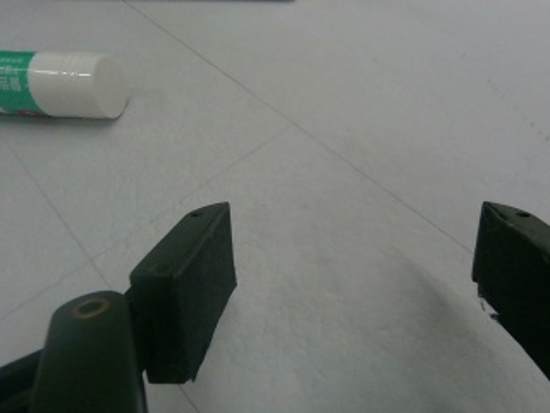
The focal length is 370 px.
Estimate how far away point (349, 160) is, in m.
0.148
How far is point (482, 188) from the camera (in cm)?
14.1
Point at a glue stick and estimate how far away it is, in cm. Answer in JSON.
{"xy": [43, 83], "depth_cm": 14.1}
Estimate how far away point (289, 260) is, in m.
0.123
